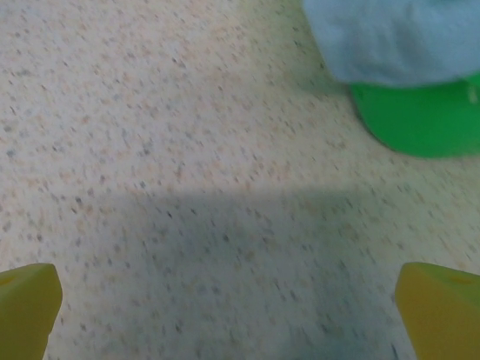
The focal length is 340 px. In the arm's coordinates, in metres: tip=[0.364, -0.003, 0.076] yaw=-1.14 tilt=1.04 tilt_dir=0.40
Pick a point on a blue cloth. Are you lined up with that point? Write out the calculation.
Blue cloth: pixel (403, 16)
Going straight down, the gripper lands at: (219, 316)
Gap right in the image ≈ 0.052 m
Gap up in the image ≈ 0.068 m
Image right, in the arm's axes = (cos(yaw), sin(yaw)) = (cos(-1.14), sin(-1.14)) = (0.418, -0.909)
Image up, in the arm's axes = (-sin(yaw), cos(yaw)) = (0.909, 0.418)
Move = gap right × image right + gap up × image up = 0.052 × (0.418, -0.909) + 0.068 × (0.909, 0.418) = (0.084, -0.019) m
New position = tip + move = (0.364, -0.003) + (0.084, -0.019) = (0.448, -0.022) m
Distance to move = √(0.084² + (-0.019)²) = 0.086 m
Lined up (within 0.02 m)? 0.086 ≥ 0.02, so no
